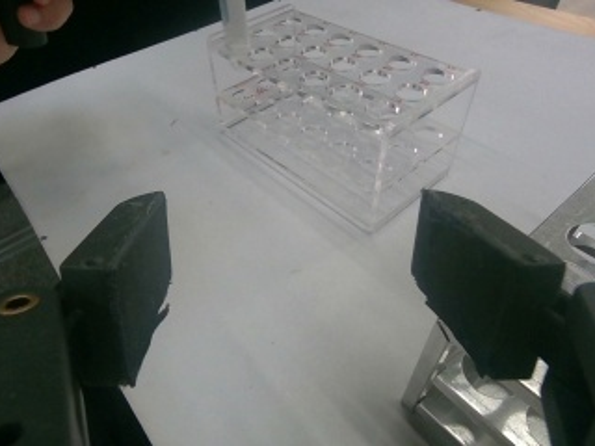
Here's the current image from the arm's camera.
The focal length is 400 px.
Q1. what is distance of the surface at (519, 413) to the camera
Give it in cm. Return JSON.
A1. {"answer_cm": 13.4}

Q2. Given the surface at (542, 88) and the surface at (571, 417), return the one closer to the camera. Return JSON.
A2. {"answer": "surface at (571, 417)"}

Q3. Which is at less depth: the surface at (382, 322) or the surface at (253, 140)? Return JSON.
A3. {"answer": "surface at (382, 322)"}

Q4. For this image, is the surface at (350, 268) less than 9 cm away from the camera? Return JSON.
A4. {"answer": false}

